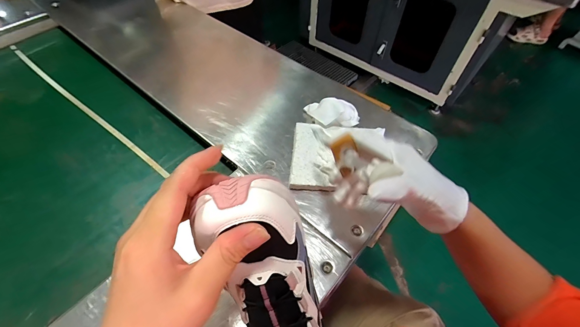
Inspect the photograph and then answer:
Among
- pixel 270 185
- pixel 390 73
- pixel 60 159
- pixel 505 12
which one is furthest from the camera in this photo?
pixel 390 73

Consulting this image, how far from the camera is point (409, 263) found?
3.838 feet

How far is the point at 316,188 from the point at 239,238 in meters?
0.272

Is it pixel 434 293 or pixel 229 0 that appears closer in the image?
pixel 229 0

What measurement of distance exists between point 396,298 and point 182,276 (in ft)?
1.644

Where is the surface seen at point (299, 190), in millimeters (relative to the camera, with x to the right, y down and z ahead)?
(15, 44, 447)

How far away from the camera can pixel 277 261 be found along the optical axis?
0.679 feet

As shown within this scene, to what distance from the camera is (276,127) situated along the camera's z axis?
53.0cm

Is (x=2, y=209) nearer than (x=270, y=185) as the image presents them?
No

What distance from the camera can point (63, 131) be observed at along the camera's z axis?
2.878ft

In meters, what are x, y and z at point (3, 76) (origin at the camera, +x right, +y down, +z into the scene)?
(-0.806, -0.243, 0.776)

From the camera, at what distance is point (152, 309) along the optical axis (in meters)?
0.158

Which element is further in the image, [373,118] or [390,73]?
[390,73]

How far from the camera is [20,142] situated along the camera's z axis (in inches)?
32.46

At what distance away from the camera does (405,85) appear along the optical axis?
5.476 feet

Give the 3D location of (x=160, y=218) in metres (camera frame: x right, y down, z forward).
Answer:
(-0.079, 0.034, 0.168)

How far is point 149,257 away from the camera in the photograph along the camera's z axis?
157mm

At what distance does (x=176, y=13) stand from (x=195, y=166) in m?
0.879

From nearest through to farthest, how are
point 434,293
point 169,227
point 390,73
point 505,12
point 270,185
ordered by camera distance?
point 169,227 → point 270,185 → point 434,293 → point 505,12 → point 390,73

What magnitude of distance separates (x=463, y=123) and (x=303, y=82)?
1.587 metres

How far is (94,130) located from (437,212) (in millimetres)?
644

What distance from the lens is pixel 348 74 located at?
1860mm

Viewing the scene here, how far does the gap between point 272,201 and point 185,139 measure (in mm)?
423
